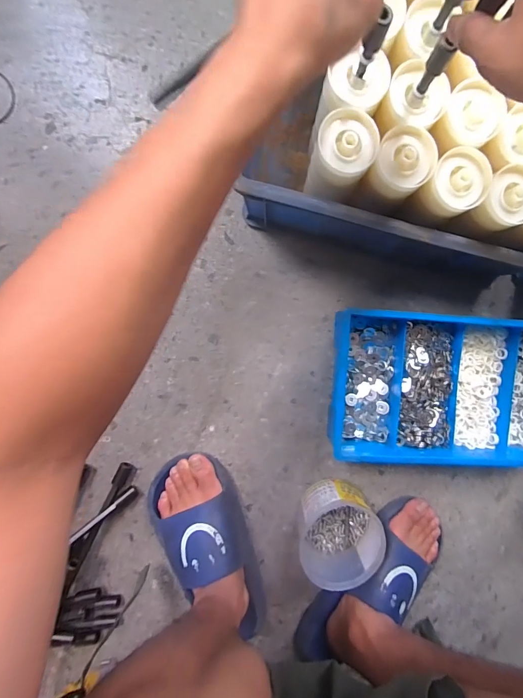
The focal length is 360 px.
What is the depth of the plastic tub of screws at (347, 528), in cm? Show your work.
Edges: (342, 480), (342, 591)
Real span ≈ 16.0 cm
Apparent span = 591 - 480 = 111 px
Distance from the camera = focal length × real span / apparent span = 360 × 16.0 / 111 = 51.9 cm
